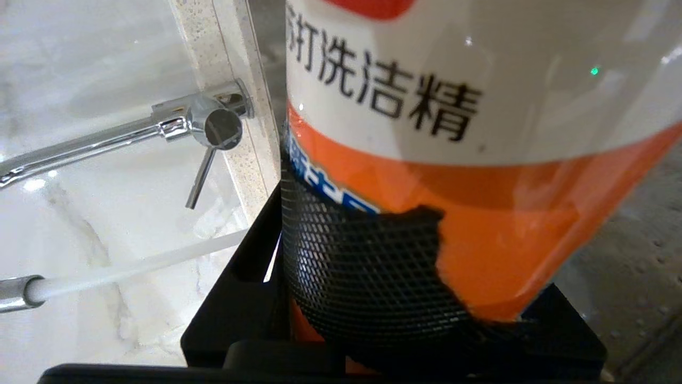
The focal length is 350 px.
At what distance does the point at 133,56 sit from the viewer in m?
0.40

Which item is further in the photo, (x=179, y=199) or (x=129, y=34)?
(x=179, y=199)

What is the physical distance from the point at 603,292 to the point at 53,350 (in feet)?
2.77

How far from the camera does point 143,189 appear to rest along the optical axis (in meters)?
0.49

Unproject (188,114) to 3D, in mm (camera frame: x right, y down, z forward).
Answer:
(-168, -88, 379)

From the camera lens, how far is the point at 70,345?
608 mm

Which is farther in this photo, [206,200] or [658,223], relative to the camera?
[206,200]

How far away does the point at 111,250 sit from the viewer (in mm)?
532

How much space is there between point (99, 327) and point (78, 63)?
46.7 centimetres

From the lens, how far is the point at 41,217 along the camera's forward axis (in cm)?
47.4

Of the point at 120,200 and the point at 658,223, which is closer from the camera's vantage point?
the point at 658,223

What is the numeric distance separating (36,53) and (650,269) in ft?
2.22

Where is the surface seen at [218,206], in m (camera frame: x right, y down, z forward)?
(-0.206, 0.018, 0.578)

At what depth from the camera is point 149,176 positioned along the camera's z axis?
485mm

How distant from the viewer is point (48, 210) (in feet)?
1.54

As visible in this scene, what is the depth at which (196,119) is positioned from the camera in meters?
0.37

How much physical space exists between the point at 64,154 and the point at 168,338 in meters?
0.47

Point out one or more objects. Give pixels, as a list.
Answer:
- bottle (479, 133)
